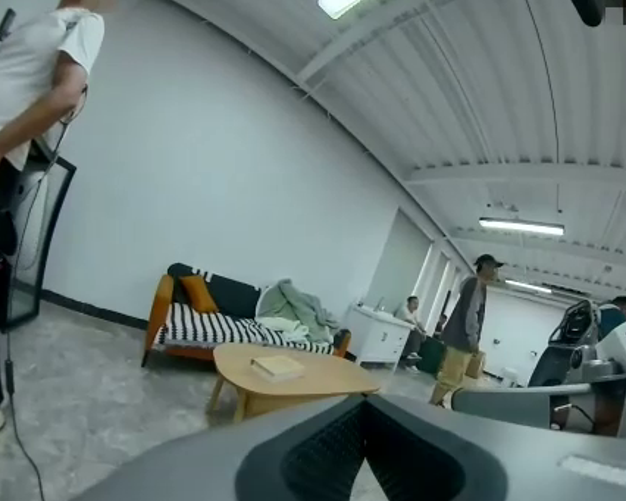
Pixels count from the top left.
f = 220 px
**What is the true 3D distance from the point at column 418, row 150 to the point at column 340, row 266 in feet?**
6.2

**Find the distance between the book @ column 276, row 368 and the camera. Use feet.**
3.1

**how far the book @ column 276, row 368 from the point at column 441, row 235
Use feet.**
15.3

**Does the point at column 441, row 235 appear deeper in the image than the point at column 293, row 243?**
Yep

